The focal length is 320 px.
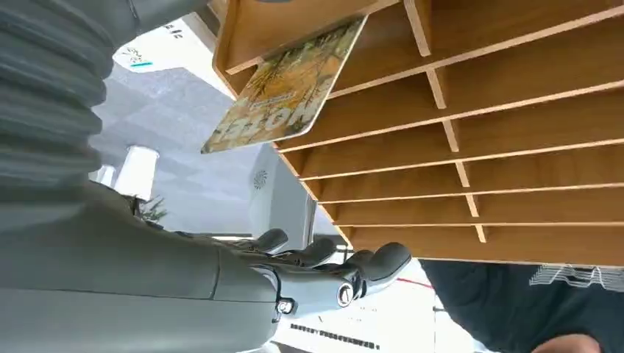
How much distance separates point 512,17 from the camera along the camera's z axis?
10.9 centimetres

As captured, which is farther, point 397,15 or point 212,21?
point 212,21

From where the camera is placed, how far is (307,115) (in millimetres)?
93

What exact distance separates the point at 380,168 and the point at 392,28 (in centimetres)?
7.0

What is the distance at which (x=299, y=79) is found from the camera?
113mm

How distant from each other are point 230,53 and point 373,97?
7.9cm

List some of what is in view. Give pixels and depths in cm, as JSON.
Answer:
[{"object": "rack", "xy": [515, 118], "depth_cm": 14.3}, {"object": "yellow-green printed card", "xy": [287, 87], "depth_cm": 11.4}]

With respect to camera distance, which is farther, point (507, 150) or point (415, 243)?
point (415, 243)

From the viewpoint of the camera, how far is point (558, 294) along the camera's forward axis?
642mm

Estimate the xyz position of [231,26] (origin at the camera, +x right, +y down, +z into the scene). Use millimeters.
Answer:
(-44, -83, 173)

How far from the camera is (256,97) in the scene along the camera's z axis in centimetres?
12.4

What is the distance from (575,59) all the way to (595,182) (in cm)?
5.7

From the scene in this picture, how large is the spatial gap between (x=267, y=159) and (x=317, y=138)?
129.5 cm

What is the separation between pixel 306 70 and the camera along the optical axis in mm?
115

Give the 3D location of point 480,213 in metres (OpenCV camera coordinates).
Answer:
(0.096, 0.020, 0.182)

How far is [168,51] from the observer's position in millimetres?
216

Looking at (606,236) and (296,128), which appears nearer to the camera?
(296,128)

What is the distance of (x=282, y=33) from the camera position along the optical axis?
5.60 inches
